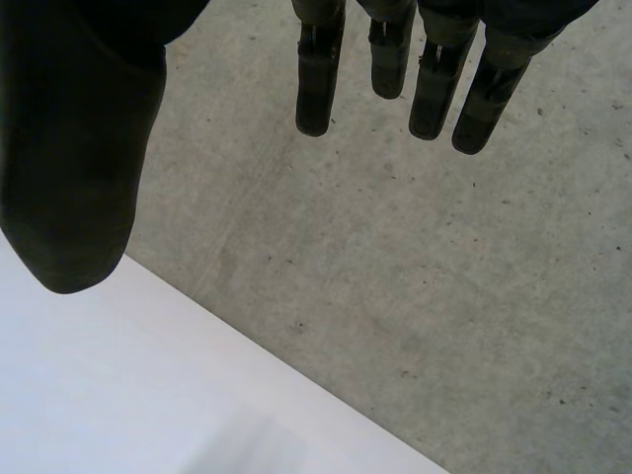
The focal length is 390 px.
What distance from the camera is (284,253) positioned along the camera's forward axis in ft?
2.349

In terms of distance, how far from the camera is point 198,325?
2.240ft

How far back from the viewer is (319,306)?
0.706 m

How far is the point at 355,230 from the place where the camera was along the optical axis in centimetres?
68.7

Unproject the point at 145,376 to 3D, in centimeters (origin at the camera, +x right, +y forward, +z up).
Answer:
(-21.4, 49.7, -18.4)

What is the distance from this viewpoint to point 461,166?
25.34 inches

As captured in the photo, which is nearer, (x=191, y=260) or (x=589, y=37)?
(x=589, y=37)

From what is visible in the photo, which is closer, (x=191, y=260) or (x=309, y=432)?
(x=309, y=432)

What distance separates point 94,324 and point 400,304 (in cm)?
47.5

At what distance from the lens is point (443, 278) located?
65.8 centimetres

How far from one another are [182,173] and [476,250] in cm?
55.5

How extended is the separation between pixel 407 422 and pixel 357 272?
27.8cm

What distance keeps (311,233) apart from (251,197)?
0.132 metres

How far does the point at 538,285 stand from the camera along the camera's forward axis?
627 mm

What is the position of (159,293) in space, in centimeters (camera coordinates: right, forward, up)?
(-27.8, 70.5, -10.9)

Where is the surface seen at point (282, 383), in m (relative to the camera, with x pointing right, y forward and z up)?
(-0.050, 0.657, -0.254)

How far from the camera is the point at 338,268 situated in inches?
27.40

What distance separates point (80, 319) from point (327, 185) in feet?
1.419

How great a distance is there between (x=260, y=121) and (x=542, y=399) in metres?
0.678

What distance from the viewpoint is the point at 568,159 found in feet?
1.994
